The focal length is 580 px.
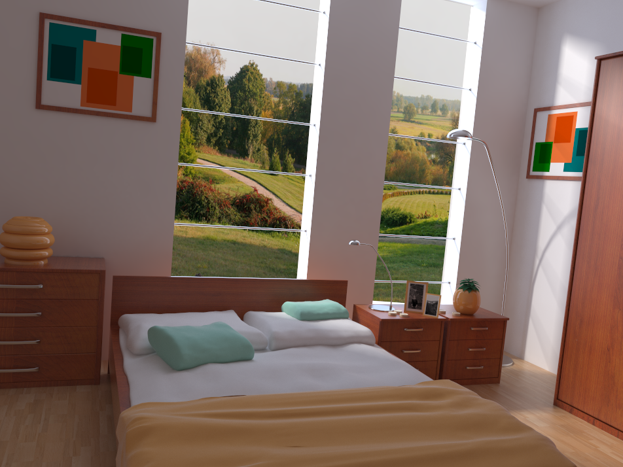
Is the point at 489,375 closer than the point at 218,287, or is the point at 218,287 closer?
the point at 218,287

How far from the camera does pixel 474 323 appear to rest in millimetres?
3562

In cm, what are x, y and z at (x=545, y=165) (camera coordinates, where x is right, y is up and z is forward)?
(168, 49, 415)

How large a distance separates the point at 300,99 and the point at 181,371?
393 cm

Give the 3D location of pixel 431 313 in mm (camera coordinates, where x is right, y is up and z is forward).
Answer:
(718, -480, 3470)

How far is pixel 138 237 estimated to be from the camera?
11.4 feet

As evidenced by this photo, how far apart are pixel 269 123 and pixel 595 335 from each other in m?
3.70

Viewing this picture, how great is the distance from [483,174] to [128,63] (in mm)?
2569

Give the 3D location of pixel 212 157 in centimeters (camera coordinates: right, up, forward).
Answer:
(-97, 74, 566)

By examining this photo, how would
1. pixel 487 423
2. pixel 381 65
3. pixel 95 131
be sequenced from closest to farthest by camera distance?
pixel 487 423 → pixel 95 131 → pixel 381 65

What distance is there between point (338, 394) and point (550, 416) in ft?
5.10

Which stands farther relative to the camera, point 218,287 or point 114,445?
point 218,287

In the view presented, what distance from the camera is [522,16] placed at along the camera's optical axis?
4.26m

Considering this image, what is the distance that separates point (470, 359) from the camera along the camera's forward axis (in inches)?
141

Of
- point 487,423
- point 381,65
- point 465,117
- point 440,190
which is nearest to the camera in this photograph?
point 487,423

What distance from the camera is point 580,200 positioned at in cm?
326

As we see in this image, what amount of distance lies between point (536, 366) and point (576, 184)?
4.30 feet

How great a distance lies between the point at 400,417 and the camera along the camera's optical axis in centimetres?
212

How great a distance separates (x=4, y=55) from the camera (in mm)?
3119

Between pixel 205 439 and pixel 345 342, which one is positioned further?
pixel 345 342

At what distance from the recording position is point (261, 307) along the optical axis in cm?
353

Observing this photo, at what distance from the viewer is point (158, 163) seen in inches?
136

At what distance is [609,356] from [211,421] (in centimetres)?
219
